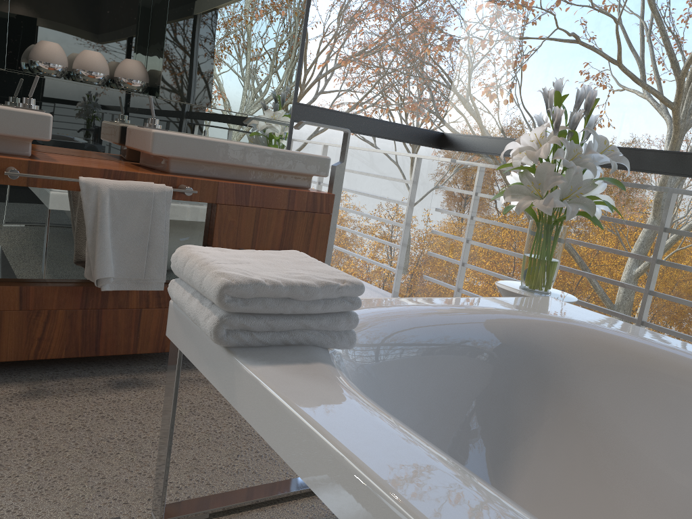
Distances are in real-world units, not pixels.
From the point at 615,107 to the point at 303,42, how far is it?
9.21 feet

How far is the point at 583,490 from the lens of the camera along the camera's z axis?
1.52 m

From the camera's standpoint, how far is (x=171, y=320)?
1.30 metres

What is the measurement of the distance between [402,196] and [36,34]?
155 inches

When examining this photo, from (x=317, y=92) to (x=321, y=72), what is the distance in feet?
4.05

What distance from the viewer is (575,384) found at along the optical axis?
1.64 meters

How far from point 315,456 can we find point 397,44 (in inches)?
600

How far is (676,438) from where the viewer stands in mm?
1471

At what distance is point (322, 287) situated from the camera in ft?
3.67

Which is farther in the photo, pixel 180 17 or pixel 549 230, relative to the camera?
pixel 180 17

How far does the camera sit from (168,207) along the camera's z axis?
203cm

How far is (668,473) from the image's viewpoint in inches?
57.0

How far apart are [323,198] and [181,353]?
1.30m

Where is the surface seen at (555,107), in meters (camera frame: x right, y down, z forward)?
(0.72, -0.50, 2.05)

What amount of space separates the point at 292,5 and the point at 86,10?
0.87 meters

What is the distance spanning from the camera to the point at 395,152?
858 cm

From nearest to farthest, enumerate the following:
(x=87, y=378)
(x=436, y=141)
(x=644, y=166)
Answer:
1. (x=87, y=378)
2. (x=644, y=166)
3. (x=436, y=141)

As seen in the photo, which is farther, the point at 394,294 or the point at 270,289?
the point at 394,294

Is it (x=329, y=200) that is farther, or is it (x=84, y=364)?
(x=329, y=200)

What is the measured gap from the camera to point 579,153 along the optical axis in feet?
6.75

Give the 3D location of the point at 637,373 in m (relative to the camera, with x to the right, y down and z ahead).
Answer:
(0.77, 0.32, 1.58)

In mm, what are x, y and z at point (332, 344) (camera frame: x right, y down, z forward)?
(-26, 176, 1164)

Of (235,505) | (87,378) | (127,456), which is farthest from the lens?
(87,378)
